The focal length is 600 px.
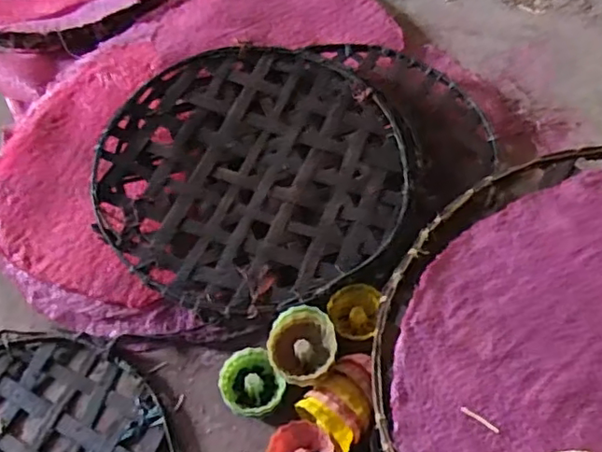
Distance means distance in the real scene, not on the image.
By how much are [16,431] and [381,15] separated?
734 millimetres

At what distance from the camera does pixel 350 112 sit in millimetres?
754

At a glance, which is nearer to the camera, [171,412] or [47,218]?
[171,412]

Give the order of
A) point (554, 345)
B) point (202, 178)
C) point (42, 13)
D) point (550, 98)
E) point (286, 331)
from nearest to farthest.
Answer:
point (554, 345)
point (286, 331)
point (202, 178)
point (550, 98)
point (42, 13)

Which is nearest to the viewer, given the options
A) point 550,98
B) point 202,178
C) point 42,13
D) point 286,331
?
point 286,331

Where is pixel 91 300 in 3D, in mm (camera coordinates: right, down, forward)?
(-230, 81, 664)

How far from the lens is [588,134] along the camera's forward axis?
30.44 inches

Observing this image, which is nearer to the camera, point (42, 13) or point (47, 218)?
point (47, 218)

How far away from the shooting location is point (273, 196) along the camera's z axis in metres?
0.700

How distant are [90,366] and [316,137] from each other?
1.213 ft

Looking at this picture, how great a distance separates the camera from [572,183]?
0.468 meters

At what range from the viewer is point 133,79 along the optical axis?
806 millimetres

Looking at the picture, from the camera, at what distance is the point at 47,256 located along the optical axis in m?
0.688

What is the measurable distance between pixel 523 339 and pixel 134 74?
620 millimetres

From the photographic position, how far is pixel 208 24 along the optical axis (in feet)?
2.935

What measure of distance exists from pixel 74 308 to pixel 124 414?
13.2 cm

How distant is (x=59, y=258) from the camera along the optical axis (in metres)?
0.679

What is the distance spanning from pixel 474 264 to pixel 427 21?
61.5cm

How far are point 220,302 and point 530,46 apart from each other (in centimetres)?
59.3

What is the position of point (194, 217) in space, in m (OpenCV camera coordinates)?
(-0.119, -0.010, 0.677)

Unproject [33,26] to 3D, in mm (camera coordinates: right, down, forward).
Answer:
(-399, -297, 899)

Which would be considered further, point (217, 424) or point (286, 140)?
point (286, 140)

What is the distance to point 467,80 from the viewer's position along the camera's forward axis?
851 millimetres
